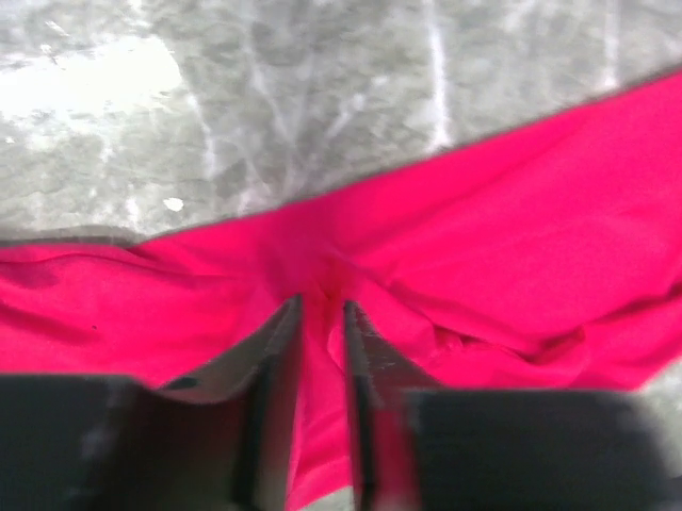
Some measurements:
<question>Do I correct left or right to get aligned with the red cloth at <515, 260>? Answer in a sentence.</question>
<answer>With respect to the fingers, the red cloth at <515, 260> is located on the right.</answer>
<question>how far do the fingers have to go forward to get to the red cloth at <515, 260>
Answer in a sentence.</question>
<answer>Only counting the approach direction, the red cloth at <515, 260> is forward of the fingertip plane by 9.3 cm.</answer>
